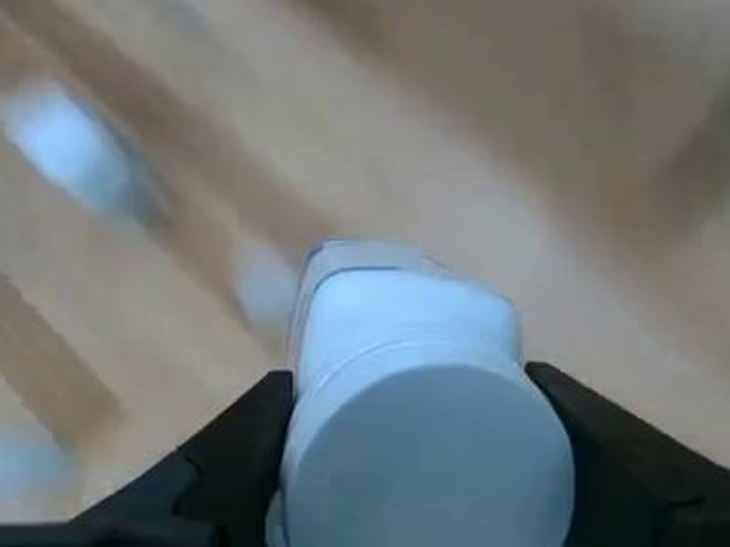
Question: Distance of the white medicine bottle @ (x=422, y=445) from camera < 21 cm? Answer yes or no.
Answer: Yes.

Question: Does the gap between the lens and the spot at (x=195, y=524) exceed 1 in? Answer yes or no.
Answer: Yes.

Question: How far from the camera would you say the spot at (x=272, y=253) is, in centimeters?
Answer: About 40.2 cm.

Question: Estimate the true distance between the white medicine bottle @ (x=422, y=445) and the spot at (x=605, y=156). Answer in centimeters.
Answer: About 33.1 cm.

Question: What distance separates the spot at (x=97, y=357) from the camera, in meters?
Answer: About 0.408 m.

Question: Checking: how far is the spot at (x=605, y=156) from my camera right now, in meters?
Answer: About 0.377 m.

